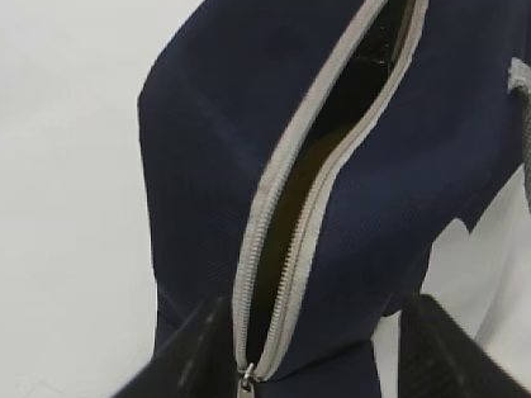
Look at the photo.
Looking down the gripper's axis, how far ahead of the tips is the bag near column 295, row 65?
13 cm
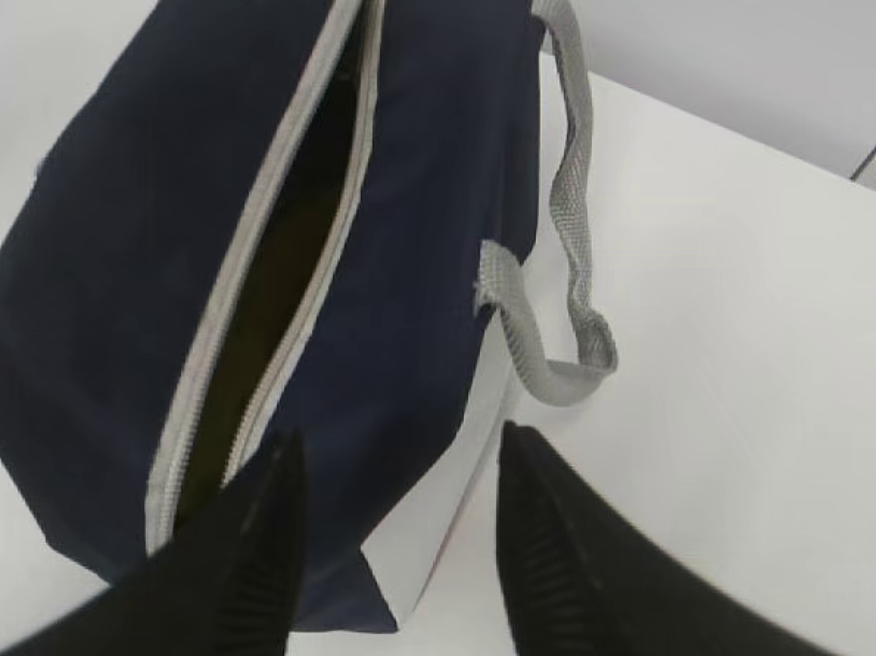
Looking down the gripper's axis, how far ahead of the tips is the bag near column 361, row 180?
11 cm
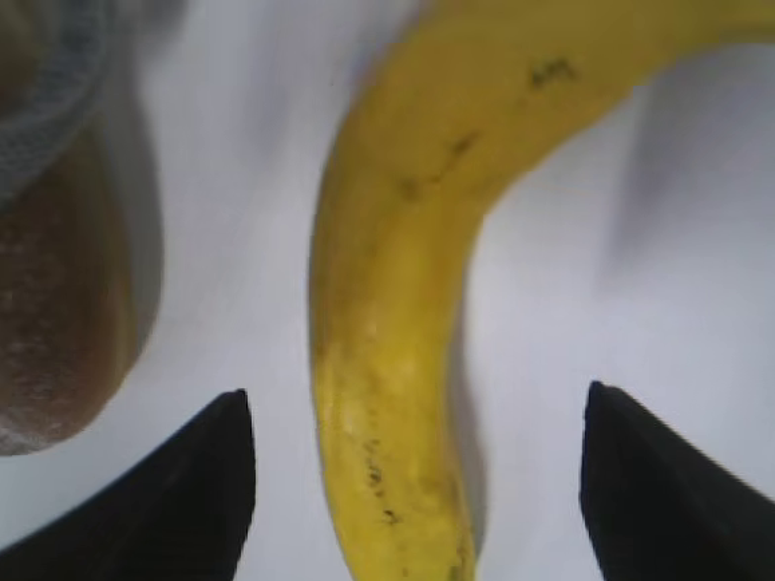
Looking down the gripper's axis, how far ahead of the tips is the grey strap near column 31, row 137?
3 cm
